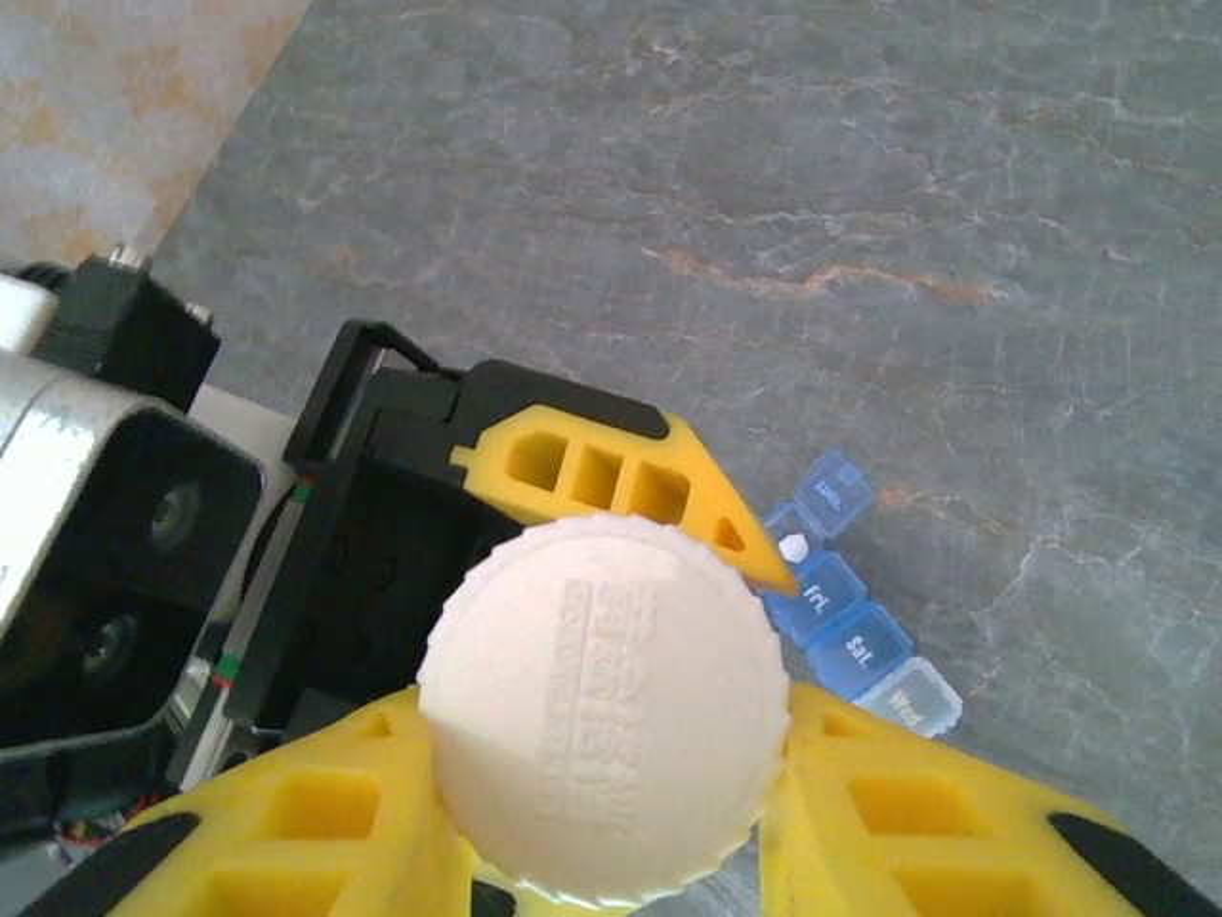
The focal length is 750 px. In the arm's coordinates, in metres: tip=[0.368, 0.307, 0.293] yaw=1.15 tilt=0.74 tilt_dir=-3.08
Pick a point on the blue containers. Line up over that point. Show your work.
Blue containers: at (854, 618)
Going straight down, the gripper lands at: (621, 733)
Offset right in the image ≈ 0.001 m
Offset up in the image ≈ 0.007 m
Image right, in the arm's axes = (cos(yaw), sin(yaw)) = (cos(1.15), sin(1.15)) = (0.408, 0.913)
Image up, in the arm's axes = (-sin(yaw), cos(yaw)) = (-0.913, 0.408)
Move = offset right * image right + offset up * image up = 0.001 * (0.408, 0.913) + 0.007 * (-0.913, 0.408) = (-0.006, 0.004) m
Target = tip + move = (0.368, 0.307) + (-0.006, 0.004) = (0.362, 0.311) m
Length of the move = sqrt((-0.006)^2 + 0.004^2) = 0.007 m
Lined up before the move (within 0.02 m)? 0.007 < 0.02, so yes
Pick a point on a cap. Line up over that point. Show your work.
Cap: at (604, 709)
Going straight down, the gripper lands at: (621, 733)
Offset right in the image ≈ 0.005 m, after correcting for the viewing angle (in raw pixels, the point is left of the landing spot)
Offset up in the image ≈ 0.006 m
Image right, in the arm's axes = (cos(yaw), sin(yaw)) = (cos(1.15), sin(1.15)) = (0.408, 0.913)
Image up, in the arm's axes = (-sin(yaw), cos(yaw)) = (-0.913, 0.408)
Move = offset right * image right + offset up * image up = 0.005 * (0.408, 0.913) + 0.006 * (-0.913, 0.408) = (-0.003, 0.007) m
Target = tip + move = (0.368, 0.307) + (-0.003, 0.007) = (0.365, 0.314) m
Length of the move = sqrt((-0.003)^2 + 0.007^2) = 0.008 m
Lined up before the move (within 0.02 m)? 0.008 < 0.02, so yes
